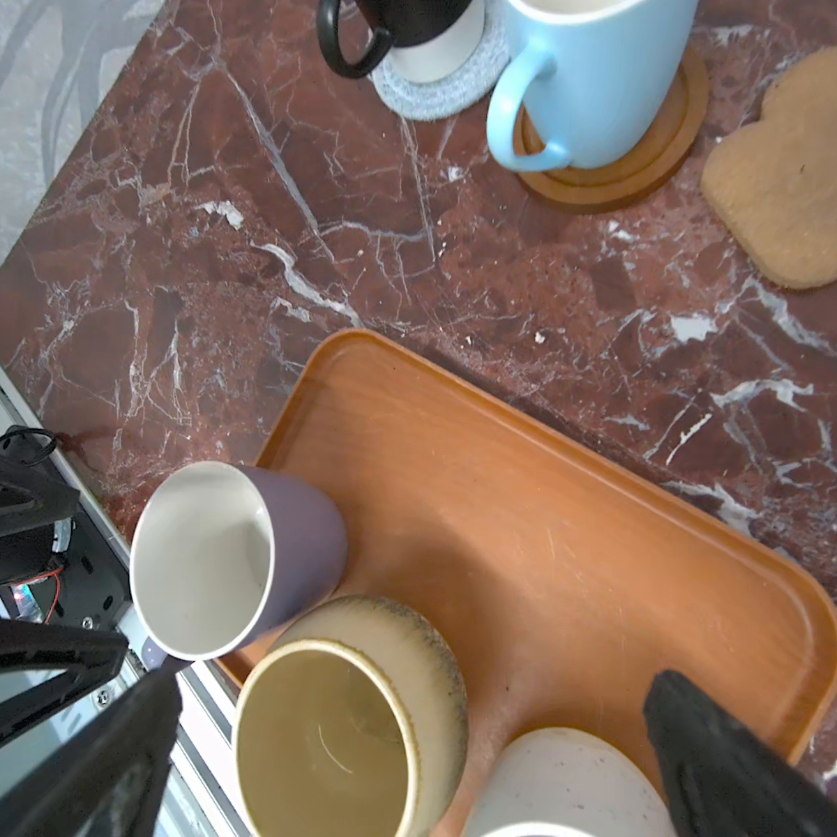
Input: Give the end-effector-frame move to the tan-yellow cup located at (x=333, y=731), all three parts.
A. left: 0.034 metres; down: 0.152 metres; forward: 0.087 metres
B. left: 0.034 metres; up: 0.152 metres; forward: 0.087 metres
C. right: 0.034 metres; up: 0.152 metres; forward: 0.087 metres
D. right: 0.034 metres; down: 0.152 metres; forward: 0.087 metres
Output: A
